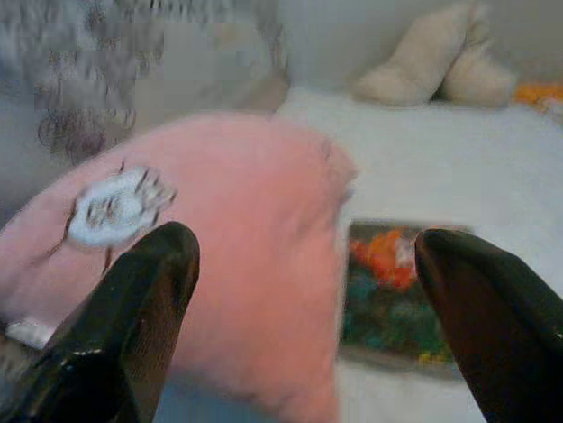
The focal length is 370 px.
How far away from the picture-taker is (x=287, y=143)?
411 mm

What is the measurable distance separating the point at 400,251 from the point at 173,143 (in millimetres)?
281

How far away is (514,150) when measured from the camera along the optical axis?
0.816 metres

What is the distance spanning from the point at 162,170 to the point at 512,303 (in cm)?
30.4

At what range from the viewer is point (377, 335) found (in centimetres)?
33.4

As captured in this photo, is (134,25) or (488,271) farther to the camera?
(134,25)

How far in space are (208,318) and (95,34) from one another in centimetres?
34.3

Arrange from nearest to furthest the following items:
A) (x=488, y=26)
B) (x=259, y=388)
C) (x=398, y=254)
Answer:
(x=259, y=388) → (x=398, y=254) → (x=488, y=26)

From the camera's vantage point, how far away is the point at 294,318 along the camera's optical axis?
0.893 ft

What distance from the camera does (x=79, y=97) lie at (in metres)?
0.371

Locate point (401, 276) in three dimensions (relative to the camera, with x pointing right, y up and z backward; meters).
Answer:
(0.128, -0.070, -0.394)

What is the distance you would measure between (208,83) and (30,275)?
511 millimetres

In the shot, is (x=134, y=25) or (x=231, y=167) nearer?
(x=231, y=167)

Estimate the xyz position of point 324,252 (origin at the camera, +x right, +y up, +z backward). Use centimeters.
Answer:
(3.8, -3.6, -32.4)

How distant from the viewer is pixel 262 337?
10.25 inches

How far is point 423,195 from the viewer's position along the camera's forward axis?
1.931ft

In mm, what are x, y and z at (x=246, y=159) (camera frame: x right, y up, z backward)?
(-35, 51, -359)

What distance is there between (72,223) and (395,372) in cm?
28.7

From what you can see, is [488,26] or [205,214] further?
[488,26]

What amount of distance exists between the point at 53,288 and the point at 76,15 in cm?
28.7

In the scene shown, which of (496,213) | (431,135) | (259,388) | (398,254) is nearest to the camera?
(259,388)

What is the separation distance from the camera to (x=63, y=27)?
35.8cm

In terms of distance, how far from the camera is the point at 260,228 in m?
0.299
